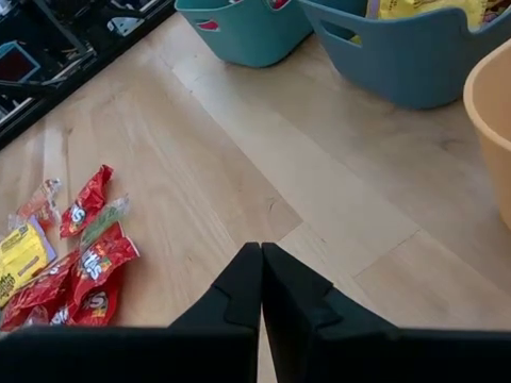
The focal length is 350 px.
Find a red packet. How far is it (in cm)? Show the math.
Position in the image: (79, 216)
Opposite edges: (61, 237), (112, 173)
Size in the image = sqrt((112 - 61)^2 + (237 - 173)^2) = 82 px
Actual size: about 8.8 cm
Depth = focal length * actual size / size in the image = 350 * 8.8 / 82 = 37.6 cm
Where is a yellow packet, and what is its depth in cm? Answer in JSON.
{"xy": [21, 254], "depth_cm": 36.1}
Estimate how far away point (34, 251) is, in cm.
36.1
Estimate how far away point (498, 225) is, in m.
0.172
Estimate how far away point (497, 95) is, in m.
0.145
